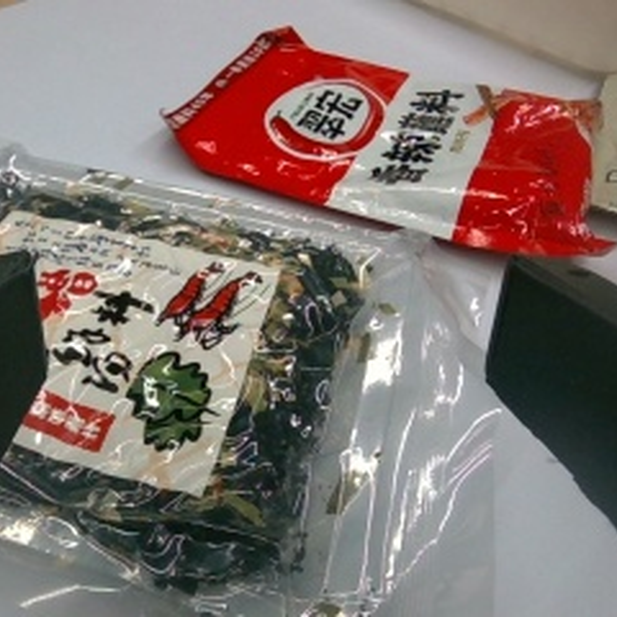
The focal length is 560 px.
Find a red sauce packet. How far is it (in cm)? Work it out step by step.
Position in the image: (456, 160)
Edge pixels: (199, 94), (589, 187)
Span in pixels = √((589 - 199)² + (187 - 94)²) = 401 px
True span ≈ 20.4 cm
Depth = focal length × true span / span in pixels = 560 × 20.4 / 401 = 28.5 cm
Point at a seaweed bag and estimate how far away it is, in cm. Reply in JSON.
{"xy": [350, 425], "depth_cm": 18.1}
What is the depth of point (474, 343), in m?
0.214
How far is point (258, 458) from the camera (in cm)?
16.9
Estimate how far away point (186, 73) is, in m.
0.350
